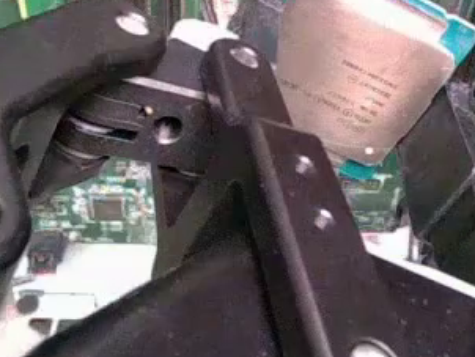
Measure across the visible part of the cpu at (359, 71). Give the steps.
Real size ≈ 4.1 cm
Endpoints: (280, 27), (425, 109)
Size in pixels = √((425 - 280)² + (109 - 27)²) = 167 px
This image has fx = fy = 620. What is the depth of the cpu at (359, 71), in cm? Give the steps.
Depth = focal length · real size / size in pixels = 620 · 4.1 / 167 = 15.2 cm
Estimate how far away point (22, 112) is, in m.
0.08
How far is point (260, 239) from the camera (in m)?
0.07
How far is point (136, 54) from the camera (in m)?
0.10
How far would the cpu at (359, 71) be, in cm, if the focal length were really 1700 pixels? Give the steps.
Depth = focal length · real size / size in pixels = 1700 · 4.1 / 167 = 41.7 cm
